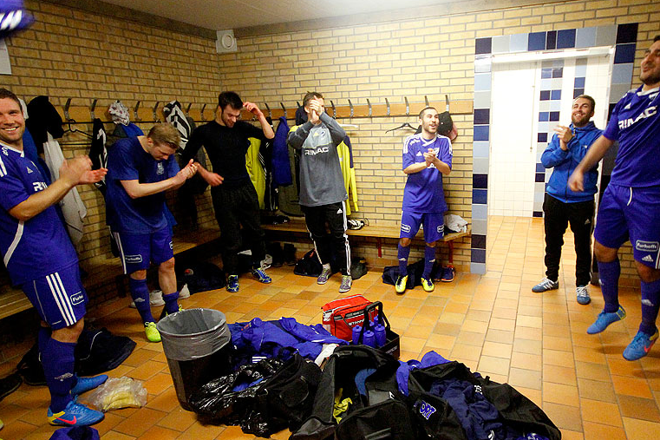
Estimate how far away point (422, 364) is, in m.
2.576
